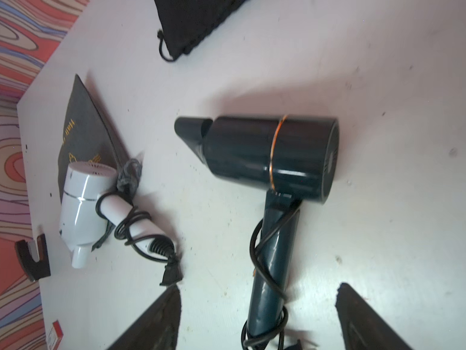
approach-axis distance from the fingertips to the dark teal dryer at column 262, row 150 (metres)	0.095
tool-frame up/down offset to the dark teal dryer at column 262, row 150 (metres)	up by 0.034
